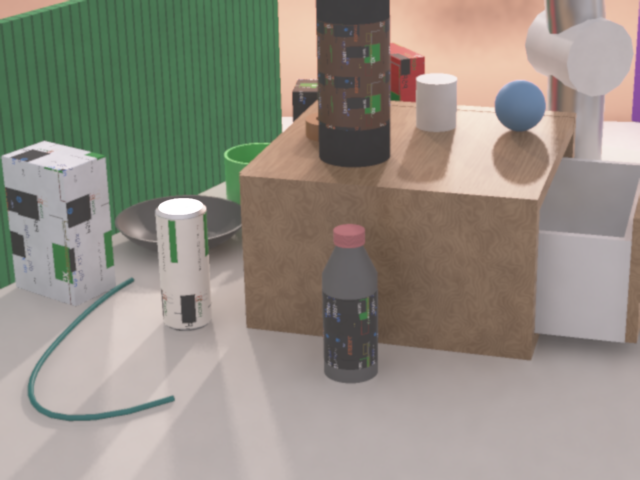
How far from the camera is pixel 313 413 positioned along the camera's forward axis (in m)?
1.292

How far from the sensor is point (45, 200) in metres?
1.501

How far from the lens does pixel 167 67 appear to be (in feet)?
6.788

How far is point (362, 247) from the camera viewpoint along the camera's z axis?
131.7 cm

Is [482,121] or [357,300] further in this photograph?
[482,121]

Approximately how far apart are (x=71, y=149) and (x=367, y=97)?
1.181 feet

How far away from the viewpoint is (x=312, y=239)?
140.6cm

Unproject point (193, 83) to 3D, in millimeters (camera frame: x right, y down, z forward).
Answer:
(-197, -243, 2130)

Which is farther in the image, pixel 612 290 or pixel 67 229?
pixel 67 229

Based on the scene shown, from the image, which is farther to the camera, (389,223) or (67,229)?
(67,229)

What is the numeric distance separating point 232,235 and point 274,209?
0.261m

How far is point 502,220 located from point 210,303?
1.104 ft

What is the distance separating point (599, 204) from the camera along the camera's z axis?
62.06 inches

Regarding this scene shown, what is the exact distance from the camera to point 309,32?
15.552 ft

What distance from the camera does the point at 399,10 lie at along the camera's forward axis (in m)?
4.674

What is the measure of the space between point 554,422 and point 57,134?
0.912 metres

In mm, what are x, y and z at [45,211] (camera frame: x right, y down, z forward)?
(-302, -31, 1507)
